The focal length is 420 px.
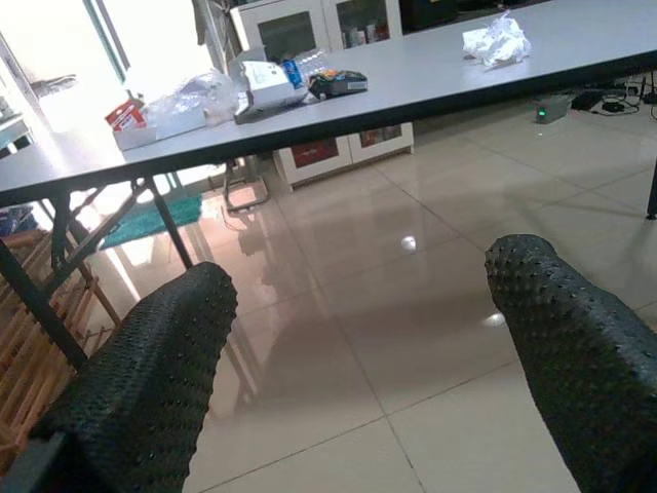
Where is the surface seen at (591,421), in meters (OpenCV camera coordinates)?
(0.039, 0.027, 0.063)

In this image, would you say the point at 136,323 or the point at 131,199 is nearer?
the point at 136,323

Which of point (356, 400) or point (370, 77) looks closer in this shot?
point (370, 77)

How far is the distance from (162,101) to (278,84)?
0.187m

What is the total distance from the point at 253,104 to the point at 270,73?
0.054 m

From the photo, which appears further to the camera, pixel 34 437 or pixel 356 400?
pixel 356 400

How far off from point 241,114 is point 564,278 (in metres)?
0.607

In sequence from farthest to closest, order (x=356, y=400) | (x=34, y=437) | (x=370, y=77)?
(x=356, y=400), (x=370, y=77), (x=34, y=437)

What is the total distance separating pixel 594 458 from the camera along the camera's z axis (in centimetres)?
6.2

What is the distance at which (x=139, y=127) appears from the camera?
63.6 centimetres

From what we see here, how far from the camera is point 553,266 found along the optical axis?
0.260 feet

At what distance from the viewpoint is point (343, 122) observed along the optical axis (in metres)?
0.558

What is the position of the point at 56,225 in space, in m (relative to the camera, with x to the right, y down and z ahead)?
(-0.518, -0.037, 0.784)

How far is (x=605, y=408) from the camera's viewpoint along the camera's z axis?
6.1 centimetres

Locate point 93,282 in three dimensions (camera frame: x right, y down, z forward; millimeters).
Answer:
(-667, 106, 1169)

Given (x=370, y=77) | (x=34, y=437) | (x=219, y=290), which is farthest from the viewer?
(x=370, y=77)

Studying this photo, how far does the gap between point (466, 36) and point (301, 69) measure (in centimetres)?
29.1

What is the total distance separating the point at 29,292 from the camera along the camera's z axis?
76.1 cm

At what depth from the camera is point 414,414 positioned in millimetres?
897

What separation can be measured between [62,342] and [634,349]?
0.950 metres

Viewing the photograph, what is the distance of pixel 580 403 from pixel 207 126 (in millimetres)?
672

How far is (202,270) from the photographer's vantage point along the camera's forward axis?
9.3 cm

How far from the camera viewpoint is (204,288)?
0.084 meters
